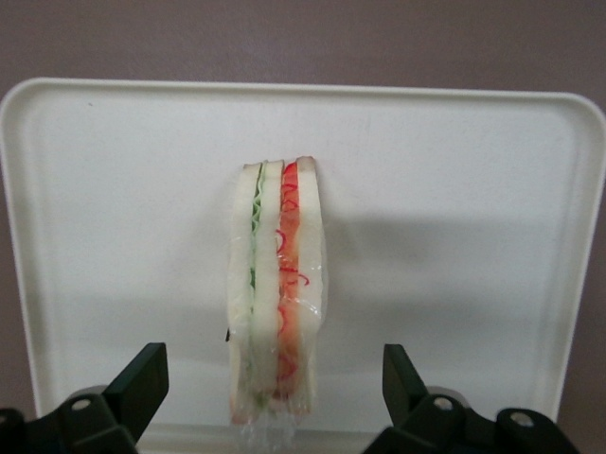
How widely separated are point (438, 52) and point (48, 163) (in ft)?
0.86

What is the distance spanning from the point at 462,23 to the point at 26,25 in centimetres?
26.7

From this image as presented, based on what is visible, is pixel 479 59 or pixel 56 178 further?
pixel 56 178

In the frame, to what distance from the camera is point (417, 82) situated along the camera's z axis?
227 mm

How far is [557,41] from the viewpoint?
22.0 cm

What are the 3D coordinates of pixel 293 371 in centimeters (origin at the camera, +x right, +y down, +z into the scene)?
(-0.6, 6.4, 16.9)

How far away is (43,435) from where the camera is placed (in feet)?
0.32

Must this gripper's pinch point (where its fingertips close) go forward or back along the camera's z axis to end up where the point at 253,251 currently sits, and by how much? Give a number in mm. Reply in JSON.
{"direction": "forward", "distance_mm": 29}

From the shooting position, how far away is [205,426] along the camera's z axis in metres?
0.28

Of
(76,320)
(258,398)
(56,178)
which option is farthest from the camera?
(76,320)

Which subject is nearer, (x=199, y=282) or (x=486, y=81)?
(x=486, y=81)

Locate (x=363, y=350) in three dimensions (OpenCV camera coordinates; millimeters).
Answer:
(41, 85, 264)

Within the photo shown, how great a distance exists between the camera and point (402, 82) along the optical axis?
0.23 meters

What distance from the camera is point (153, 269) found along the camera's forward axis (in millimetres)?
256

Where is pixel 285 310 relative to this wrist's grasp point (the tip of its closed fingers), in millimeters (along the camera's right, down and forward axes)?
(3, -15, 11)

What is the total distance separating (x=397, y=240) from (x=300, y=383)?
0.12 metres

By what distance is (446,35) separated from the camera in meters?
0.22

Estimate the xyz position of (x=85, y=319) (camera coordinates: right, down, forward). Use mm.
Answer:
(-160, 64, 265)

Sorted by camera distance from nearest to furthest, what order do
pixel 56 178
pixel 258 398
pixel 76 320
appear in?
pixel 258 398, pixel 56 178, pixel 76 320

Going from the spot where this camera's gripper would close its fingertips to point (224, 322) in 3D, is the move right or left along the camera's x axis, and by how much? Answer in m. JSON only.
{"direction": "left", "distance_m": 0.046}

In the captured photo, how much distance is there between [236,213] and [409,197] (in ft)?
0.37

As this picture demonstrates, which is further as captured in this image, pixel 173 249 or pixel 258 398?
pixel 173 249

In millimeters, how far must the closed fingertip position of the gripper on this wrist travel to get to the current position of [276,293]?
27

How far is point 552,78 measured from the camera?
8.81 inches

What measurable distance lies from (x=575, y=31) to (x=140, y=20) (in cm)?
26.2

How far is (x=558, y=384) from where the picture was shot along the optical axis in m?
0.26

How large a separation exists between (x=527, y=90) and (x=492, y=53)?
3.2 cm
